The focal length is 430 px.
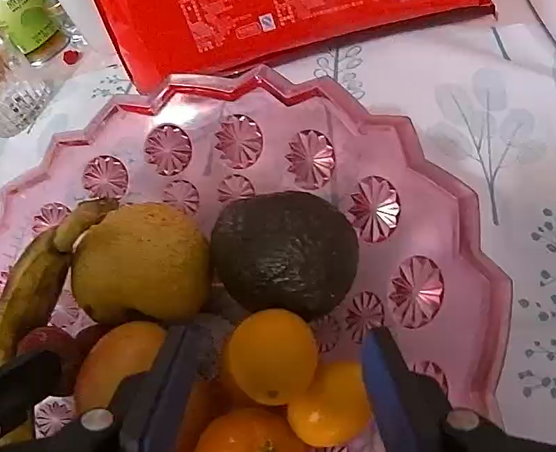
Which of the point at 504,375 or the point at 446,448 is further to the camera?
the point at 504,375

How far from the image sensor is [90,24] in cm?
36.1

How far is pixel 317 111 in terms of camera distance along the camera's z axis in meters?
0.20

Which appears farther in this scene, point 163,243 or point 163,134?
point 163,134

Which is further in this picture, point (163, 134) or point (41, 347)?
point (163, 134)

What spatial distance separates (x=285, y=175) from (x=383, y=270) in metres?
0.07

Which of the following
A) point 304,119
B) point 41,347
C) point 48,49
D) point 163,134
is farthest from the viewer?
point 48,49

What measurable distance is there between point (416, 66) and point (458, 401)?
0.23 metres

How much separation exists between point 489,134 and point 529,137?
1.09 inches

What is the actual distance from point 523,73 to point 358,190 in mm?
177

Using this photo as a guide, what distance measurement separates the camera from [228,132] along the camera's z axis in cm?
22.8

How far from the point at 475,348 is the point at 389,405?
58 millimetres

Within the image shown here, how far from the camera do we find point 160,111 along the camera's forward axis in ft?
0.76

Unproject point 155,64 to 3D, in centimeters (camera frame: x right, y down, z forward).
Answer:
(-9.0, -11.8, 28.9)

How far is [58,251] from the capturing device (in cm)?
18.0

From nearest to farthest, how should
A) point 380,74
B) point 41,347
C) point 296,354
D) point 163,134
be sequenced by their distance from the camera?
point 296,354 < point 41,347 < point 163,134 < point 380,74

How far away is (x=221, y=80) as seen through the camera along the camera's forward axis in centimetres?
21.6

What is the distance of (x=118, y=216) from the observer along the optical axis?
0.18 metres

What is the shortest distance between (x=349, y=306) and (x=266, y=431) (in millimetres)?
71

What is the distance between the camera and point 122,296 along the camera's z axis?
18.0 cm

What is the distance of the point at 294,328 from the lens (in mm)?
144

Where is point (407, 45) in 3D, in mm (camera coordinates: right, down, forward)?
(98, -136, 294)

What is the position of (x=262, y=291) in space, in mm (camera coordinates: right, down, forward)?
(-6, 26, 170)
